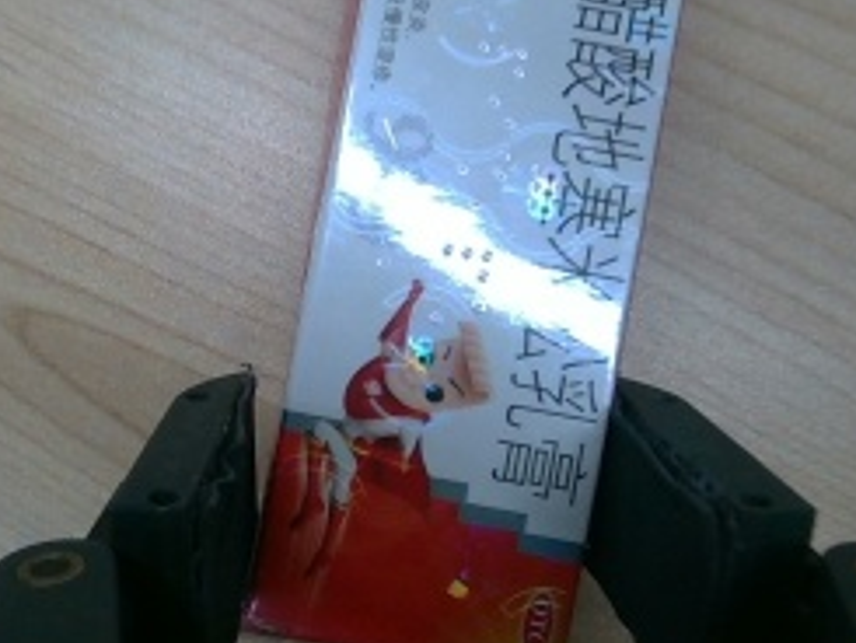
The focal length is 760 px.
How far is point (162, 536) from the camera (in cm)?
6.9
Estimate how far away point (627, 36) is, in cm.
8.1
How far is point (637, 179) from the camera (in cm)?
8.1
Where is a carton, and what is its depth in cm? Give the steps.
Position in the image: (497, 127)
Edges: (307, 269), (620, 326)
Span in pixels = sqrt((620 - 307)**2 + (326 - 269)**2) = 318 px
Actual span ~ 3.4 cm
Depth = focal length * actual span / span in pixels = 760 * 3.4 / 318 = 8.1 cm
